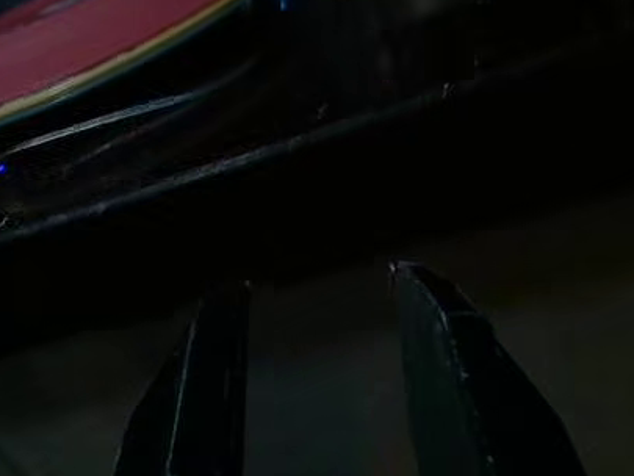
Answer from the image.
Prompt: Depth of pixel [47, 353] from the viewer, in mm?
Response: 261 mm

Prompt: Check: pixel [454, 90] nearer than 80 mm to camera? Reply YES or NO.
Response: NO

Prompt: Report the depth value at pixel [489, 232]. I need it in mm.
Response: 214 mm

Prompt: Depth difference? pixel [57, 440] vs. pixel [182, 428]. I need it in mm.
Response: 217 mm

